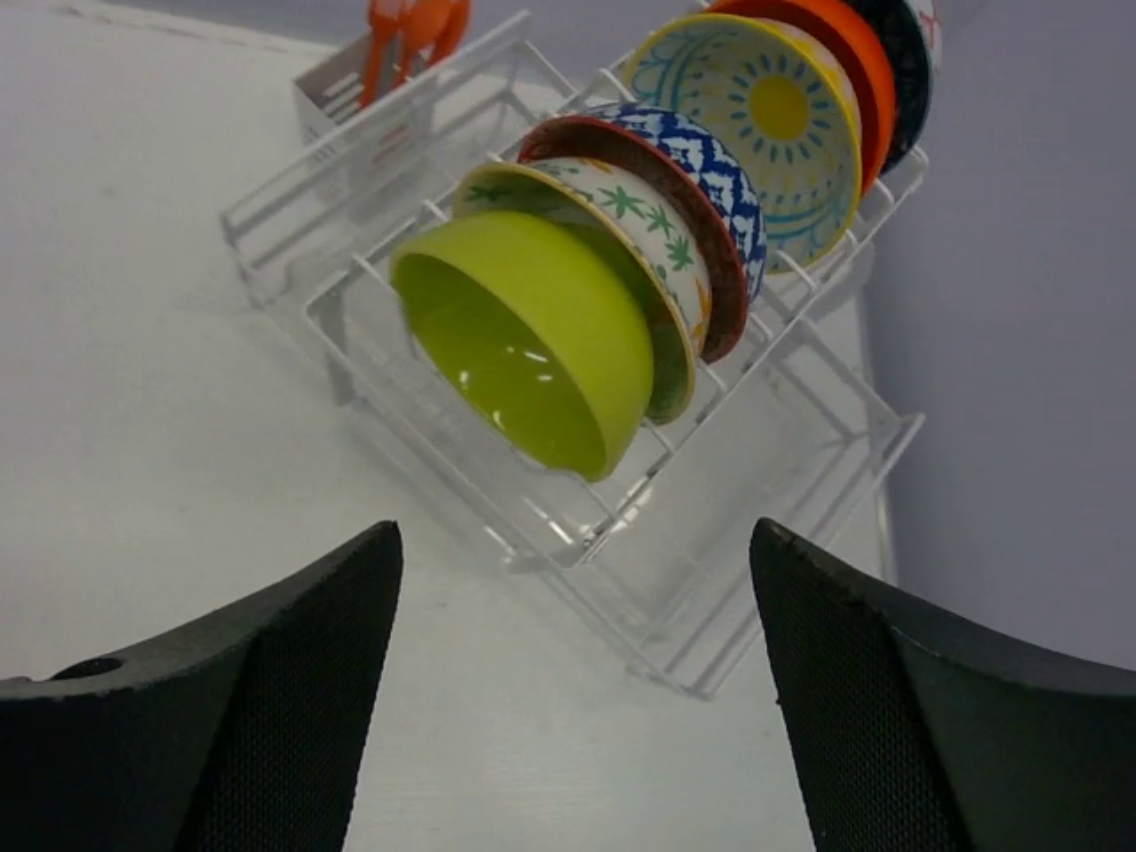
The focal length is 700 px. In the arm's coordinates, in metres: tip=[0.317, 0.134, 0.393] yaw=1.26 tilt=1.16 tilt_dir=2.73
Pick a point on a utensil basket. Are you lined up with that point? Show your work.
Utensil basket: at (364, 98)
Spot straight below the gripper: (460, 597)
Gap right in the image ~ -0.084 m
Gap up in the image ~ 0.312 m
Image right, in the arm's axes = (cos(yaw), sin(yaw)) = (cos(1.26), sin(1.26)) = (0.306, 0.952)
Image up, in the arm's axes = (-sin(yaw), cos(yaw)) = (-0.952, 0.306)
Move = gap right * image right + gap up * image up = -0.084 * (0.306, 0.952) + 0.312 * (-0.952, 0.306) = (-0.323, 0.016) m
New position = tip + move = (0.317, 0.134) + (-0.323, 0.016) = (-0.006, 0.150) m
Distance to move = sqrt((-0.323)**2 + 0.016**2) = 0.323 m
Lined up (within 0.02 m)? 0.323 >= 0.02, so no
